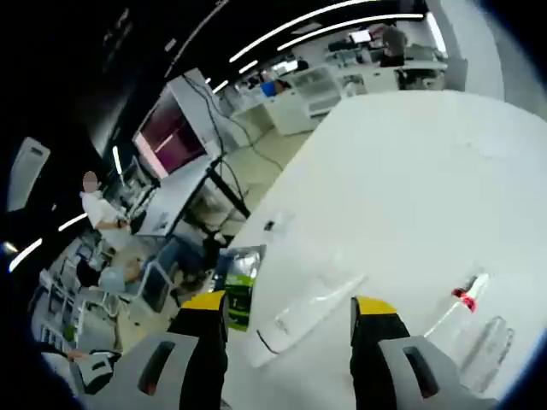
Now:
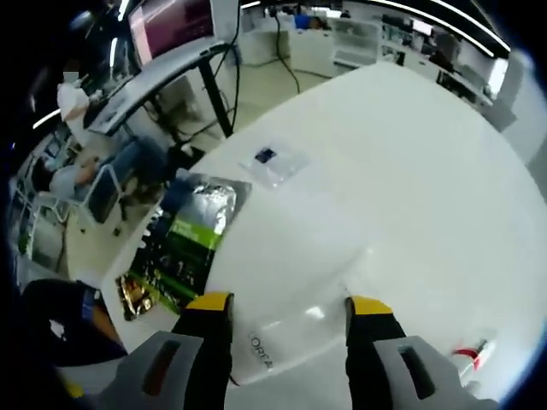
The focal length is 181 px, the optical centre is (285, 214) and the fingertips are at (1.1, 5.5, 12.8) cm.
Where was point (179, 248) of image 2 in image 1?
[232, 292]
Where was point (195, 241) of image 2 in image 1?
[240, 284]
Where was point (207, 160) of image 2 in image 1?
[236, 238]
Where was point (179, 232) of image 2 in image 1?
[230, 283]
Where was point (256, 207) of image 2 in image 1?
[271, 256]
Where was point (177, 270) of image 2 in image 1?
[233, 304]
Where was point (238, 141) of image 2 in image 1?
[255, 217]
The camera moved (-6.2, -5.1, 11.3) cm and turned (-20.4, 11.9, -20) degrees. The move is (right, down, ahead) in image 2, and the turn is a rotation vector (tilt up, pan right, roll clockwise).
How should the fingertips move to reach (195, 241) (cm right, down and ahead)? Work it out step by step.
In image 1: (240, 284)
Lens distortion: too large to triangulate
Estimated depth ~ 16.9 cm
Right of the camera ~ -9.3 cm
Down from the camera ~ 2.8 cm
From the fingertips = (right, down, depth) - fingertips = (-9.3, 2.8, 16.9) - (1.1, 5.5, 12.8) = (-10.4, -2.7, 4.1) cm
Between the fingers? no
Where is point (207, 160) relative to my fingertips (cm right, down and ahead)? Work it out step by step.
In image 1: (236, 238)
Lens distortion: too large to triangulate
Estimated depth ~ 22.7 cm
Right of the camera ~ -10.8 cm
Down from the camera ~ -7.5 cm
From the fingertips = (right, down, depth) - fingertips = (-10.8, -7.5, 22.7) - (1.1, 5.5, 12.8) = (-11.9, -13.0, 9.9) cm
Between the fingers? no
